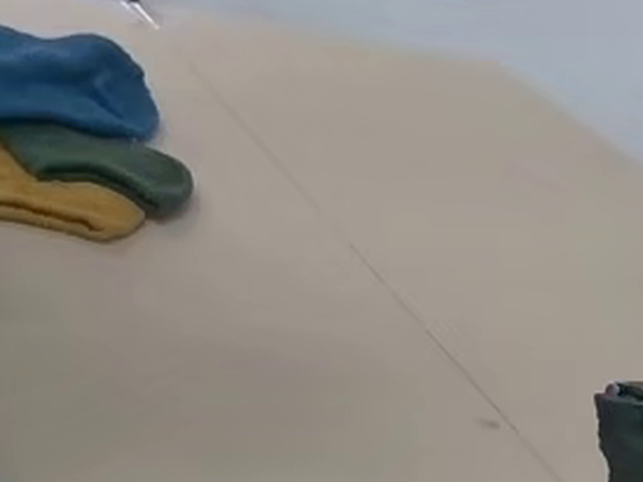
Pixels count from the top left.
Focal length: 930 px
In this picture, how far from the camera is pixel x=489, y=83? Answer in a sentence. The camera sees pixel x=489, y=83 at a depth of 83.6 cm.
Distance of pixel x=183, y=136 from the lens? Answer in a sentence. Pixel x=183, y=136 is at a depth of 51.9 cm.
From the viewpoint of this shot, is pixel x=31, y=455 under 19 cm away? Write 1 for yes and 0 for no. 0
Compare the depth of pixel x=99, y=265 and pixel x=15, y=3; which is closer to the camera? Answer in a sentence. Weighing pixel x=99, y=265 against pixel x=15, y=3 for camera distance, the nearer is pixel x=99, y=265.
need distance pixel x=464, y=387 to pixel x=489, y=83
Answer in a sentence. A straight line from pixel x=464, y=387 to pixel x=489, y=83 would be 49.3 cm long.
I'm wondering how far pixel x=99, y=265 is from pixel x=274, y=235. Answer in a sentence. The 3D distance between pixel x=274, y=235 and pixel x=99, y=265 comes to 10.5 cm.
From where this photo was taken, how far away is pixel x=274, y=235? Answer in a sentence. Measured from the camera, pixel x=274, y=235 is 45.3 cm away.
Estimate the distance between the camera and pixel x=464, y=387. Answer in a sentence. Measured from the camera, pixel x=464, y=387 is 39.0 cm away.
